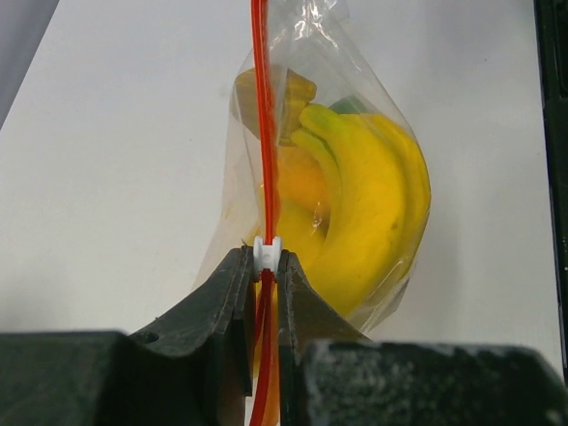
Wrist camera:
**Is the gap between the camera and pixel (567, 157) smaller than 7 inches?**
No.

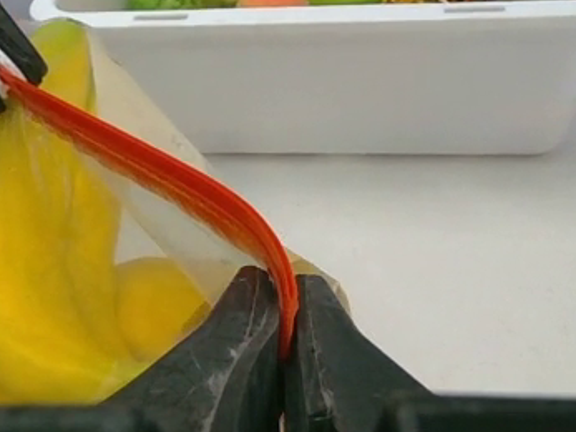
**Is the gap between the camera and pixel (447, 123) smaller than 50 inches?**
Yes.

